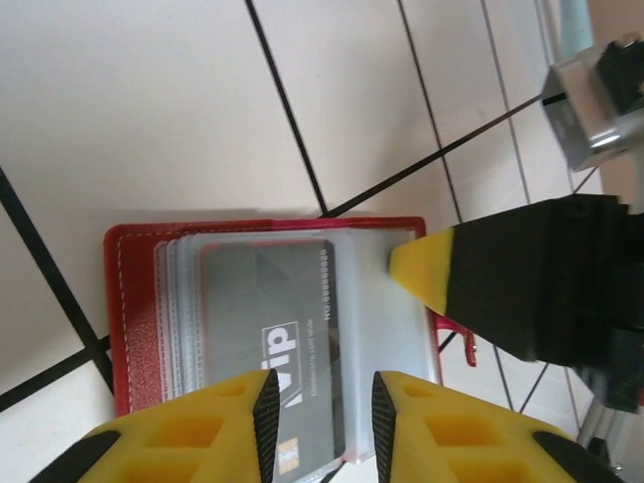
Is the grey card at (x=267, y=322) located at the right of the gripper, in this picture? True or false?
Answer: False.
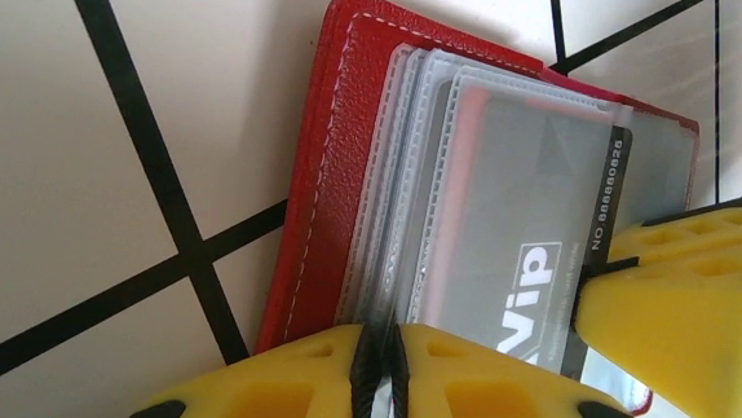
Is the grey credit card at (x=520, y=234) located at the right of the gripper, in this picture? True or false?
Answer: True.
